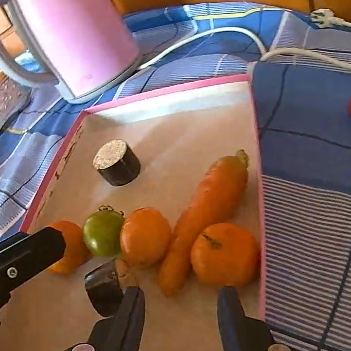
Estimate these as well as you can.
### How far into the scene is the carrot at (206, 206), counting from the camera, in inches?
7.2

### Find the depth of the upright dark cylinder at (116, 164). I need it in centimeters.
24.2

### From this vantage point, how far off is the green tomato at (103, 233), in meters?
0.194

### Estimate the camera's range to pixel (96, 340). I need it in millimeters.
77

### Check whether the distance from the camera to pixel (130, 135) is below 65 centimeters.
Yes

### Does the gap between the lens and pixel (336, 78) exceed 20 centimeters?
Yes

